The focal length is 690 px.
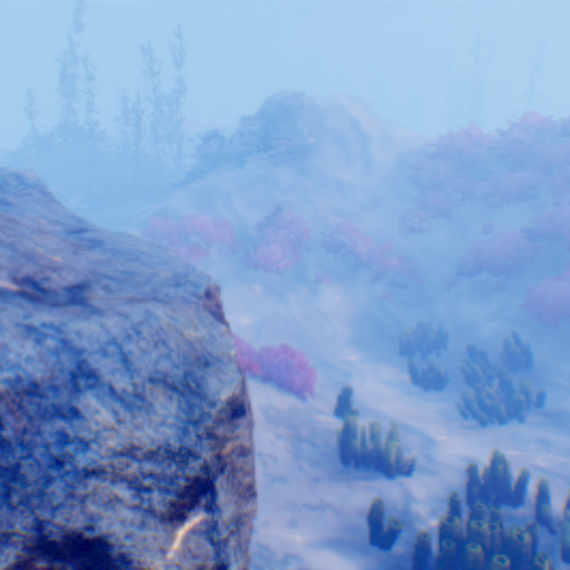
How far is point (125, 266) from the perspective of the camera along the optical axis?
7.22m

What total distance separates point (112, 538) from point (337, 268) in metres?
14.3

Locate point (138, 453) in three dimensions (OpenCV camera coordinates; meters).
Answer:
(-0.95, 1.03, 4.54)

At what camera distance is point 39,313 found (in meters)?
5.11

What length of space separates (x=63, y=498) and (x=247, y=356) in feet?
22.3

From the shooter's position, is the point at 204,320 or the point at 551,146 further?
the point at 551,146

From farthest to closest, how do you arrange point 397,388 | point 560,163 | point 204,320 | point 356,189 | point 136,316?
1. point 356,189
2. point 560,163
3. point 397,388
4. point 204,320
5. point 136,316

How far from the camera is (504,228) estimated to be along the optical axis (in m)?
18.1

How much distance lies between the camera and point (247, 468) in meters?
5.37

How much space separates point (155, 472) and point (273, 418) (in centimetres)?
581

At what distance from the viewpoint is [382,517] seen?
821 centimetres

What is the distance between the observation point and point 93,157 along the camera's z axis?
97.7 feet

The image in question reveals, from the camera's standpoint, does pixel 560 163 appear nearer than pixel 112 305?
No

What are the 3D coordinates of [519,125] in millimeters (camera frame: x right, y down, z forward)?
(7126, -4979, 20971)

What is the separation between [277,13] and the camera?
66852 mm

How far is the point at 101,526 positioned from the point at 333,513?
4.84 m

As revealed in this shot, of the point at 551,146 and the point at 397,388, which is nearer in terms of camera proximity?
the point at 397,388

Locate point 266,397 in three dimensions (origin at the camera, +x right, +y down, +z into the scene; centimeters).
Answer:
(-31, 162, 1079)

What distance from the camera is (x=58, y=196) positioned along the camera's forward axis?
2858 centimetres

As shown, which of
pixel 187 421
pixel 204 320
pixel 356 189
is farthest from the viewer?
pixel 356 189

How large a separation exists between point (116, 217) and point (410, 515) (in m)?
19.7

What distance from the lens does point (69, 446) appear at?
4392 millimetres

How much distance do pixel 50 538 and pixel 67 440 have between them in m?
0.54
